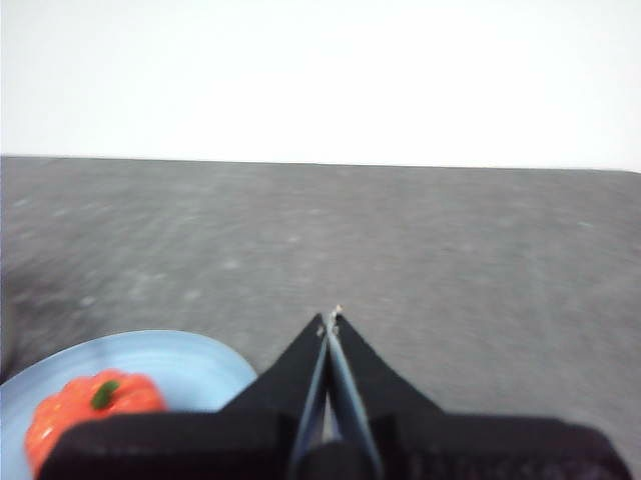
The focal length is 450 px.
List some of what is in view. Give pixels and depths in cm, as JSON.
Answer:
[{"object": "plate", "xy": [190, 365], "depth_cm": 35.9}, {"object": "pumpkin", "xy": [90, 410], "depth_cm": 26.3}]

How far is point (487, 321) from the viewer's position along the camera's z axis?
0.417 m

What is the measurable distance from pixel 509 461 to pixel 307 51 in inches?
28.76

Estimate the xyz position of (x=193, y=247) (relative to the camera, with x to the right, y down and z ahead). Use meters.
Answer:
(-0.160, 0.010, 0.536)

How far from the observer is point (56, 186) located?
0.695m

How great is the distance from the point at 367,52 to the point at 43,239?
1.707 feet

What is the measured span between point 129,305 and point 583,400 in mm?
399

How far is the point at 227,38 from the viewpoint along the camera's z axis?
70.7cm

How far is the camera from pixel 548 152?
75.0cm

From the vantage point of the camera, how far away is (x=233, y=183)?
2.329ft

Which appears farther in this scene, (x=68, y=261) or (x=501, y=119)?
(x=501, y=119)

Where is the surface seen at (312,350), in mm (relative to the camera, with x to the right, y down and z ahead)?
(-4, 25, 102)

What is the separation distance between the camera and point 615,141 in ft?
2.392

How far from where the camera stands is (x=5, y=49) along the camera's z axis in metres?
0.739

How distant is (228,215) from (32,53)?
1.521 ft

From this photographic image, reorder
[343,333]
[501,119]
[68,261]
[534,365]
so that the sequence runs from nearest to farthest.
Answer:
[343,333], [534,365], [68,261], [501,119]

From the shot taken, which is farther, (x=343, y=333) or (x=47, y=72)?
(x=47, y=72)

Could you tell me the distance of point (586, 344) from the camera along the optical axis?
389mm
